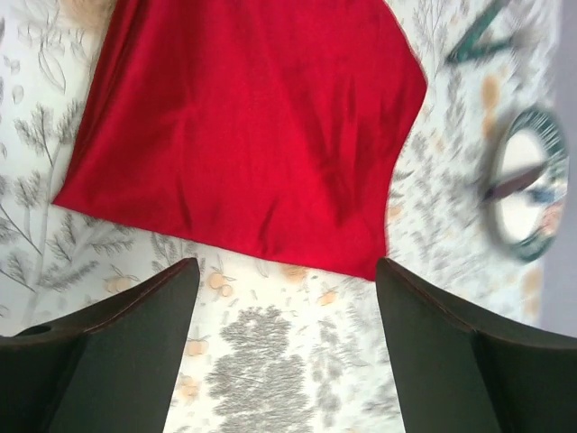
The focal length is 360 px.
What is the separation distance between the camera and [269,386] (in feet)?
0.90

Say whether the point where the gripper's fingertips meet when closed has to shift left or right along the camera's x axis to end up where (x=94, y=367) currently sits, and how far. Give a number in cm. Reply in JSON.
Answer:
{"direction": "left", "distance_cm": 3.8}

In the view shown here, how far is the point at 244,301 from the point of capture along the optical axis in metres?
0.26

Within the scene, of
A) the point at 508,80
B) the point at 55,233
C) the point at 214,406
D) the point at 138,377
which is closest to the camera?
the point at 138,377

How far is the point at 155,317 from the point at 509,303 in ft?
1.73

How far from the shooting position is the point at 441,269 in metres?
0.39

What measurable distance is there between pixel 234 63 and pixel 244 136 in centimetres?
4.8

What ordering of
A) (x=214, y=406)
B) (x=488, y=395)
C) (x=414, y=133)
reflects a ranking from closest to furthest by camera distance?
(x=488, y=395) → (x=214, y=406) → (x=414, y=133)

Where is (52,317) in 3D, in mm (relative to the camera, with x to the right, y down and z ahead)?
(-129, 53, 192)

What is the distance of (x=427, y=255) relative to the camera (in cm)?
37.4

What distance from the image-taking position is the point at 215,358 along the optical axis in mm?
248

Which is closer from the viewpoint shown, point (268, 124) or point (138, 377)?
point (138, 377)

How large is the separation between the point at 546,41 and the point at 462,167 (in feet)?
0.87

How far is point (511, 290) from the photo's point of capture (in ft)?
1.60

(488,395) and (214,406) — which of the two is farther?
(214,406)

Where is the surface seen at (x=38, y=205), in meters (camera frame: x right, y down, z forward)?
(-0.132, -0.008, 0.184)

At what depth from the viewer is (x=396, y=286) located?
0.12 m

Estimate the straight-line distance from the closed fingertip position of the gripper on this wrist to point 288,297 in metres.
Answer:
0.14

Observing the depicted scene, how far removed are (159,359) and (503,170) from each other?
17.98 inches

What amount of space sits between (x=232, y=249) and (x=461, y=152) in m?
0.29

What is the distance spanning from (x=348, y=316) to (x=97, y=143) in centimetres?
23.8

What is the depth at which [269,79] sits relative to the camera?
250 millimetres

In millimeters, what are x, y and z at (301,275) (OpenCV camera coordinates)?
(10, 44, 284)

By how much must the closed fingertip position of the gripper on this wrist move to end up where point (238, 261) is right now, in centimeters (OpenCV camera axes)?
(-3.4, 1.0, 10.3)

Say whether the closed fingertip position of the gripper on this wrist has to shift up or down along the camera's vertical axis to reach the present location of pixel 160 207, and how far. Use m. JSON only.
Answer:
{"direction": "up", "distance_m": 0.027}

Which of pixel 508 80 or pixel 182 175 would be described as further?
pixel 508 80

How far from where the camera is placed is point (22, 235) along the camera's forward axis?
7.16 inches
